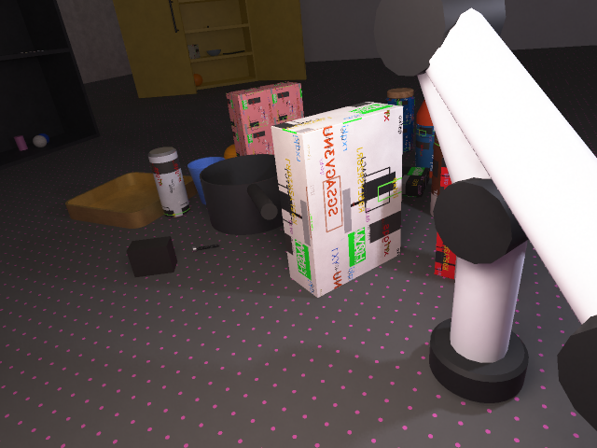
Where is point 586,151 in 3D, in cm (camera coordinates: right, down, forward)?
(15.8, -4.0, 22.1)

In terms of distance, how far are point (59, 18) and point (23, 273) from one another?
1111 mm

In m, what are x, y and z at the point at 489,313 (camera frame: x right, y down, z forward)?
(0.162, 0.076, 0.343)

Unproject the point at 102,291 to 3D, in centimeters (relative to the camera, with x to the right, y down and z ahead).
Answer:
(-29.1, 10.0, 59.8)

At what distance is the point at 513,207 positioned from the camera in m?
0.238

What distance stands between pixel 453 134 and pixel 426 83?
45mm

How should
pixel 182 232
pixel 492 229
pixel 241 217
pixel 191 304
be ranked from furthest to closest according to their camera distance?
pixel 182 232 → pixel 241 217 → pixel 191 304 → pixel 492 229

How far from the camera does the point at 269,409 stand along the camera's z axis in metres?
0.388

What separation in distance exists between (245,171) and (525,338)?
1.898ft

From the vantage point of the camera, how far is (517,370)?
35.9cm

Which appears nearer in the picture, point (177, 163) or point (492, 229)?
point (492, 229)

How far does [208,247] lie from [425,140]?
19.37 inches

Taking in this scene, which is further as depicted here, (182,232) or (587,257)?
(182,232)

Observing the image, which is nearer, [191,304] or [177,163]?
[191,304]

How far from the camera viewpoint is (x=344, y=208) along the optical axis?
508 millimetres

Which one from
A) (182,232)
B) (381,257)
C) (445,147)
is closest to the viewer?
(445,147)

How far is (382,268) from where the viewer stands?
581 mm

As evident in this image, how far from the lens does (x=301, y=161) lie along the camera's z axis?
0.453m

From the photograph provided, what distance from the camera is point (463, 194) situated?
11.99 inches

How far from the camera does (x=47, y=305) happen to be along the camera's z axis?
0.579m

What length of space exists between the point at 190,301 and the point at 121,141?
43.37 inches

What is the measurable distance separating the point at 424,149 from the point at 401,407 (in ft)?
1.953

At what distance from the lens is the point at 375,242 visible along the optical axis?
0.565 meters
